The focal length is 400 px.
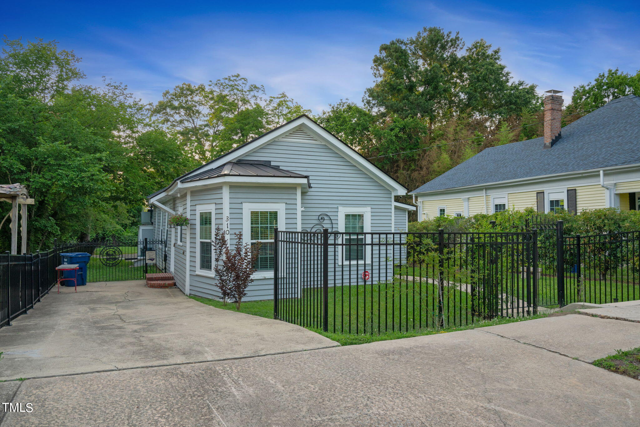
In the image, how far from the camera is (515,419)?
325 centimetres

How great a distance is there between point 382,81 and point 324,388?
4258cm

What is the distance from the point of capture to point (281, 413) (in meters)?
3.38

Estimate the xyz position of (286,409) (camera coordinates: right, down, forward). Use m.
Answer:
(-0.29, 1.71, 3.46)

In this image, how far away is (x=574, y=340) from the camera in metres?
5.24

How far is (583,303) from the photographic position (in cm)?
739

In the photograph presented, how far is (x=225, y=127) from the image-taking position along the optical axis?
1492 inches

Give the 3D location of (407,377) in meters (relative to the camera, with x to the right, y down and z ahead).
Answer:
(0.92, 1.72, 4.16)

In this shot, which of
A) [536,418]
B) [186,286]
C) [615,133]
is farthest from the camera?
[615,133]

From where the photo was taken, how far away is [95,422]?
3.21 m

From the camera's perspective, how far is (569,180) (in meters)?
17.9

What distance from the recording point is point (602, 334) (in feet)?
17.9

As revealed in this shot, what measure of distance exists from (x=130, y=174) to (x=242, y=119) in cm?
1554

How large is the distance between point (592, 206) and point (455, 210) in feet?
28.9

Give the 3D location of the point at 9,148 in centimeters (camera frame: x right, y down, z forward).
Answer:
(-1319, -278, 1684)

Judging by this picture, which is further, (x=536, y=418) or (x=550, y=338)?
(x=550, y=338)

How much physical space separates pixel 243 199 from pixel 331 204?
11.0ft

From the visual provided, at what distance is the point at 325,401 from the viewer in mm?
3605

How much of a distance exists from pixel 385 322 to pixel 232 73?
121 ft

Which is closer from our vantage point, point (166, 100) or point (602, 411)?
point (602, 411)

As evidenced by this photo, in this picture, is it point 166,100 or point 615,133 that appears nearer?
point 615,133

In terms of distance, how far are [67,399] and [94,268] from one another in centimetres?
1953

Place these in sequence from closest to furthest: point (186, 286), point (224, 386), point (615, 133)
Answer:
point (224, 386) → point (186, 286) → point (615, 133)
